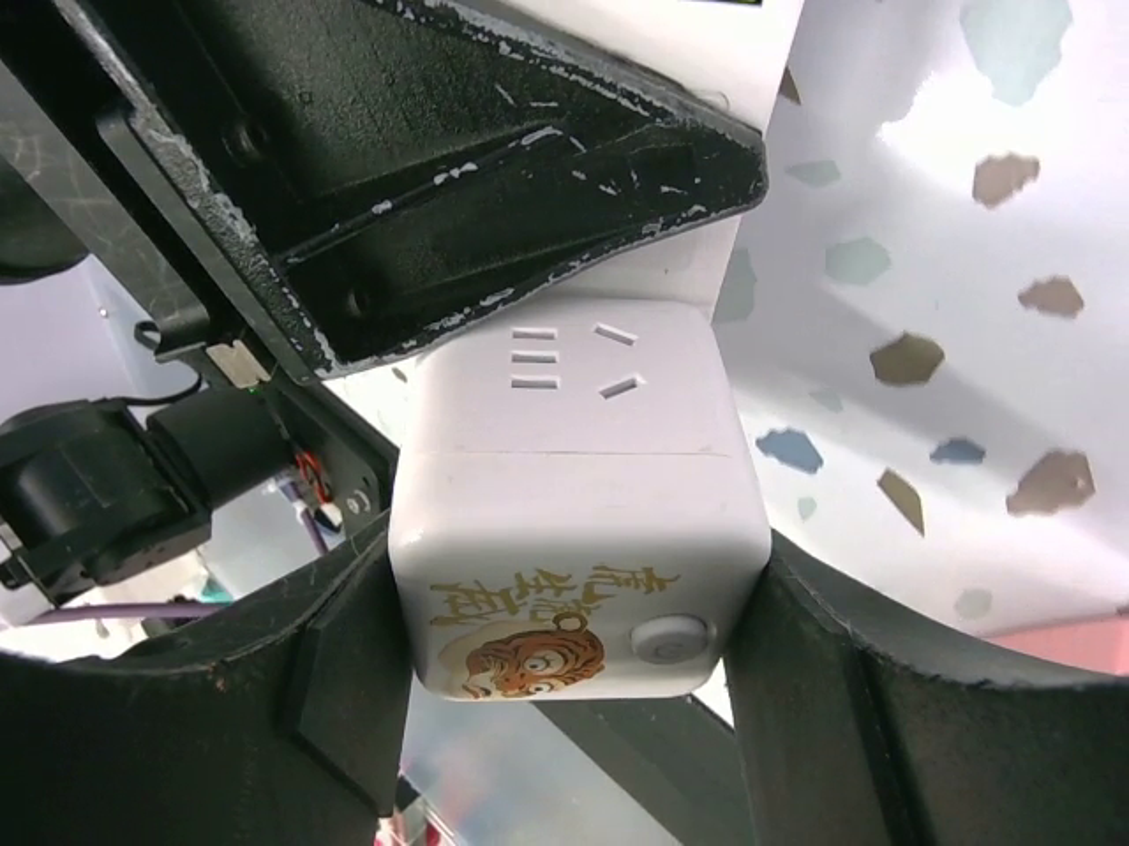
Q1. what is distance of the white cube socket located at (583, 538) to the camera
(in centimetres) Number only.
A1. 10

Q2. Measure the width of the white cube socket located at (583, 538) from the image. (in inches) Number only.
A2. 2

